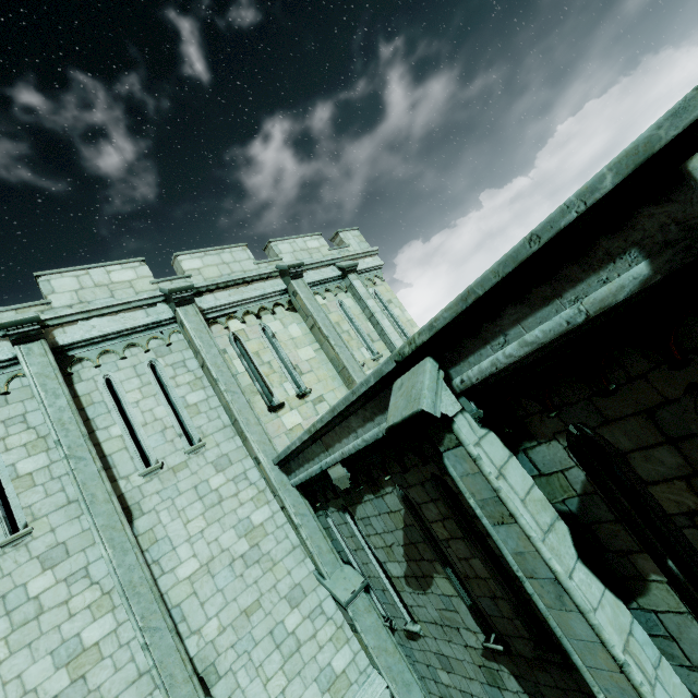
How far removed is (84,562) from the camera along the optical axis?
251 inches

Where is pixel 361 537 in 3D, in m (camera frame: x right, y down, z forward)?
(0.26, 3.86, 7.16)

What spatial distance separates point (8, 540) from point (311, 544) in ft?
17.9

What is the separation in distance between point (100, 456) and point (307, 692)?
6162 mm

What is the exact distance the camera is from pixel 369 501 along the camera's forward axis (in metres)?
6.42

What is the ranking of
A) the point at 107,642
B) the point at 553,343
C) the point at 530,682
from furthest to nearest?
the point at 107,642
the point at 530,682
the point at 553,343

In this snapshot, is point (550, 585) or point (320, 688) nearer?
point (550, 585)

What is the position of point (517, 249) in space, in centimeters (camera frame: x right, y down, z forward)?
(138, -82, 285)

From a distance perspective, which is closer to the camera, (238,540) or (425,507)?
(425,507)

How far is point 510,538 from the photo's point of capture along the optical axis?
12.3 feet

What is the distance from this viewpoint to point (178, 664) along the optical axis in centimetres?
592

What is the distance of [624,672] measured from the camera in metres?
3.24

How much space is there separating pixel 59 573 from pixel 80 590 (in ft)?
1.57

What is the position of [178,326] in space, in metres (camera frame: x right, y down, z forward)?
(-4.60, -0.60, 9.41)

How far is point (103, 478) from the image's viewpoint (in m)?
6.66

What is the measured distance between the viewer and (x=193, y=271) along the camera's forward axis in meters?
10.3

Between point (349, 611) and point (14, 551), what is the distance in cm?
623

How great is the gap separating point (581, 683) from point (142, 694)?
666 centimetres

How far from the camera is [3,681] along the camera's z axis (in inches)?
209

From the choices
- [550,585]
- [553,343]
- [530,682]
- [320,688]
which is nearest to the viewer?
[553,343]

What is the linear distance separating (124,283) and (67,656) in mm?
7661

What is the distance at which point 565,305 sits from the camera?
2873 mm
